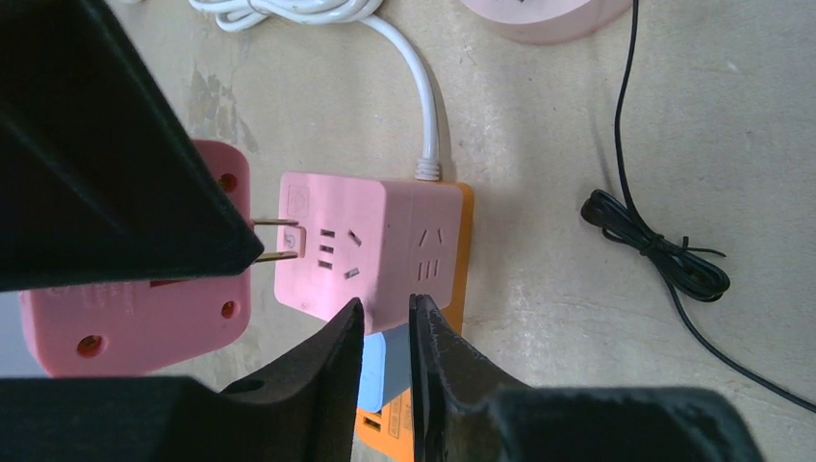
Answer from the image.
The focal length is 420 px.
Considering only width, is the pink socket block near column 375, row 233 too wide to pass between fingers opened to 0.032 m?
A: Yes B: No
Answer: A
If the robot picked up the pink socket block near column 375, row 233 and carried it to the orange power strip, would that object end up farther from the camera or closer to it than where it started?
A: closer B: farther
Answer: B
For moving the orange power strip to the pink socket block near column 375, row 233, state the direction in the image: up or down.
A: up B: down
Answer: A
